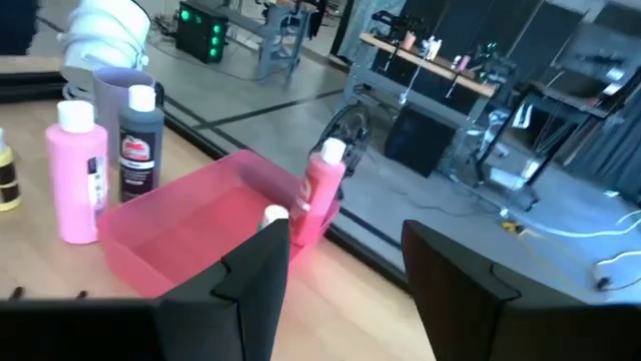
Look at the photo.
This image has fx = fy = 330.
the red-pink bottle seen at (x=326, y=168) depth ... 41.5 cm
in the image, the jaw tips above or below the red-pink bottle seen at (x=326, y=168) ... below
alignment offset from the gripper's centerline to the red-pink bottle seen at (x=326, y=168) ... left: 0.2 cm and down: 8.0 cm
